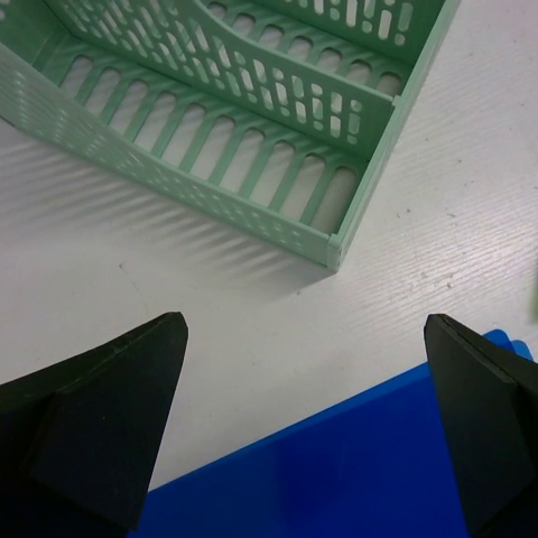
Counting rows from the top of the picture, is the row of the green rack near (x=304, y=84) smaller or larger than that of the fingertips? Smaller.
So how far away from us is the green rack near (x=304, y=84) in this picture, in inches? 9.6 inches.
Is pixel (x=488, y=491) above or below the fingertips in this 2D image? Below.
